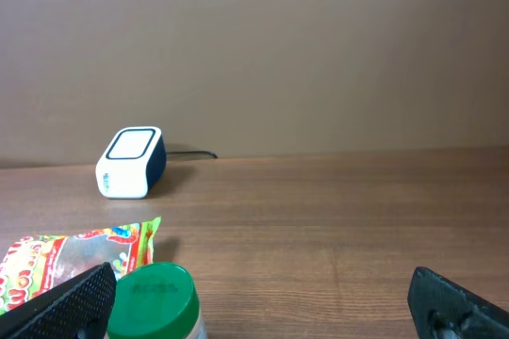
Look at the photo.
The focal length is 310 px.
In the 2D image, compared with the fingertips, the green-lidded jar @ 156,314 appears lower.
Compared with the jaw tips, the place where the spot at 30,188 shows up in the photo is higher.
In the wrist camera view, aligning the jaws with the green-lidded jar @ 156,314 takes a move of 71 millimetres to the left and 103 millimetres down.
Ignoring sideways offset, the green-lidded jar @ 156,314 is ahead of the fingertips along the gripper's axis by 73 millimetres.
